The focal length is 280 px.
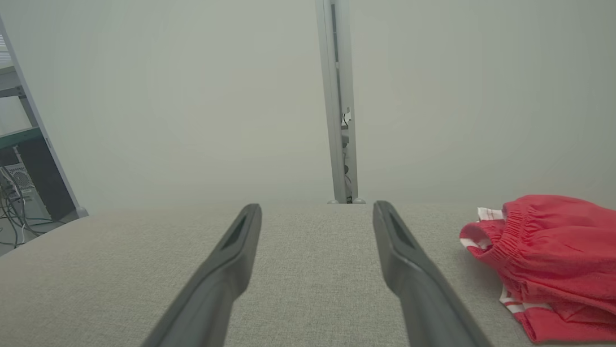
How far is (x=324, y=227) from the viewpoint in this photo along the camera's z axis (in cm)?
44.0

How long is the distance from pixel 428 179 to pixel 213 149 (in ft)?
2.006

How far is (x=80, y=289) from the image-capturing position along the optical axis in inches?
13.75

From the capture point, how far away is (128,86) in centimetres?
80.6

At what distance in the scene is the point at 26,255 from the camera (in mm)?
450

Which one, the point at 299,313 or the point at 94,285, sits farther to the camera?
the point at 94,285

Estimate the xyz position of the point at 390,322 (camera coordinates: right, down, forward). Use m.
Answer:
(0.075, 0.136, 0.245)

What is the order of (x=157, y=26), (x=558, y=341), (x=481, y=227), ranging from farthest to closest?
(x=157, y=26) → (x=481, y=227) → (x=558, y=341)

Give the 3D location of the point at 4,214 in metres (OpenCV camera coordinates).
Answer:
(-1.354, 0.182, 1.200)

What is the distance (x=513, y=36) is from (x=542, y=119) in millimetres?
202

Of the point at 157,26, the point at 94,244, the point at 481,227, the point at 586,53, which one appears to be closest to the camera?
the point at 481,227

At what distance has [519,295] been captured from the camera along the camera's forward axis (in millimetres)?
237

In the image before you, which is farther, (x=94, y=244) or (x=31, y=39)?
(x=31, y=39)

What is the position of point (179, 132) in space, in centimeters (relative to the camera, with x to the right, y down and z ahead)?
(-37.7, -12.0, 82.8)

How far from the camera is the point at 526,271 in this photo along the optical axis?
0.753 ft

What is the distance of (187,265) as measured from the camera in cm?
36.8

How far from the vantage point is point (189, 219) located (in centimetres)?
51.2

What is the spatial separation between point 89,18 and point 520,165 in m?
1.191

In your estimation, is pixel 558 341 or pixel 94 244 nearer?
pixel 558 341

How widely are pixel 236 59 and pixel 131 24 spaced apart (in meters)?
0.299

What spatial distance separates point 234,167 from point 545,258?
74.8 centimetres

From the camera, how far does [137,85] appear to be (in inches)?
31.61

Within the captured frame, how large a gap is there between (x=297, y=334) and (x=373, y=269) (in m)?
0.115
